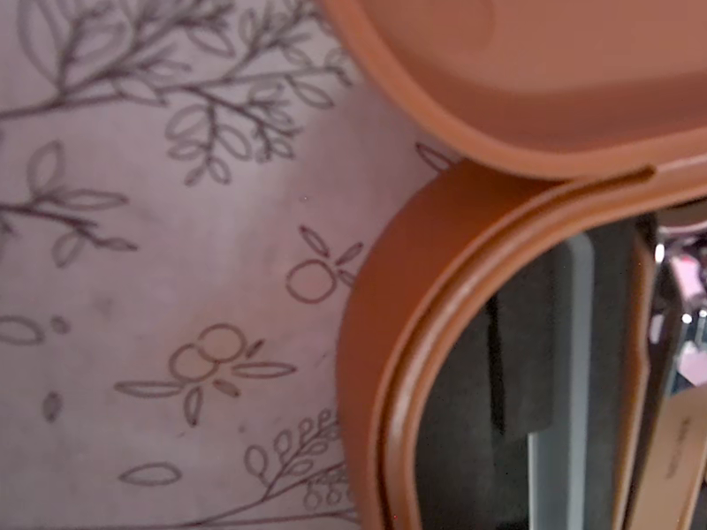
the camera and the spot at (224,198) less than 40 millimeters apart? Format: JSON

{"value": false}

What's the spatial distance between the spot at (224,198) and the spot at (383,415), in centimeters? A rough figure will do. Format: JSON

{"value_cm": 3}

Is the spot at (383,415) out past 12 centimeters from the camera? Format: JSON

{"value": false}

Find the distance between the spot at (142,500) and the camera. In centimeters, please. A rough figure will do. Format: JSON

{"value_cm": 8}

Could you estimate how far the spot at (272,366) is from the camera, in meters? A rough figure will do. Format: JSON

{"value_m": 0.08}

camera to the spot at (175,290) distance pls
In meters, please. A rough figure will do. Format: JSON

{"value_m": 0.07}

